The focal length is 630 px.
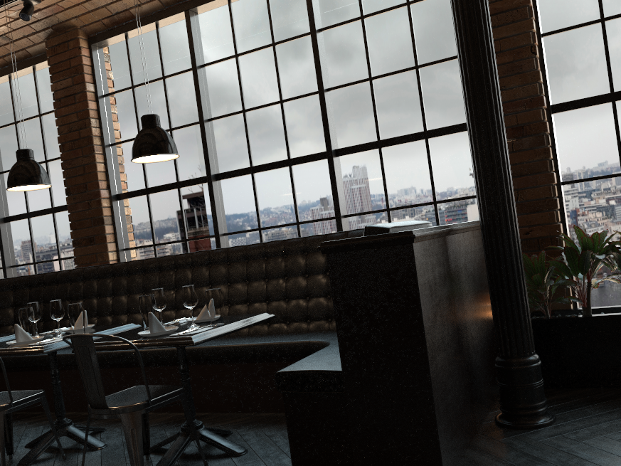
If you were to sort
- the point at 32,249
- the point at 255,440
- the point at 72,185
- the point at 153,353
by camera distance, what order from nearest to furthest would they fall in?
the point at 255,440
the point at 153,353
the point at 72,185
the point at 32,249

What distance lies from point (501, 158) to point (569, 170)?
51.9 inches

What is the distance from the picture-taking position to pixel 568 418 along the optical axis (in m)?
3.50

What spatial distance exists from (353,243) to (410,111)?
2.42m

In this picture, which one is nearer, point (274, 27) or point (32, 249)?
point (274, 27)

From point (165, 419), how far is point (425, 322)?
8.49 ft

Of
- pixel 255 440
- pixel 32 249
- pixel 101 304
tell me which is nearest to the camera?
pixel 255 440

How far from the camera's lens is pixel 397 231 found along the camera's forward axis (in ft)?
10.3

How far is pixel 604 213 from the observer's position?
4.47 meters

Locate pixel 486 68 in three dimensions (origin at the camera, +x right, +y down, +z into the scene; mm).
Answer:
(964, -902, 3499)

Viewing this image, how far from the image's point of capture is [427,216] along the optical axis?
16.5 ft

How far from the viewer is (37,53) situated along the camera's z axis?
21.9 feet

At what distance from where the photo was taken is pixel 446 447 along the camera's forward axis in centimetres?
290

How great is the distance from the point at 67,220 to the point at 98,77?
61.0 inches

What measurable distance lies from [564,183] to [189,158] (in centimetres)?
332

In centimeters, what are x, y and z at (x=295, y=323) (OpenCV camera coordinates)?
(-11, 69, 481)

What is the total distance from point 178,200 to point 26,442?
253 centimetres

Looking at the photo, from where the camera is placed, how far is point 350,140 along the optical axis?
5274 millimetres

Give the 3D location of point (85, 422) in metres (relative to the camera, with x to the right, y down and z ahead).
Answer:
(-1.75, 1.48, 4.87)

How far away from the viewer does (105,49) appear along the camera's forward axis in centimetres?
638

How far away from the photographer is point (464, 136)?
4868 mm

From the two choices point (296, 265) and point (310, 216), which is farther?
point (310, 216)
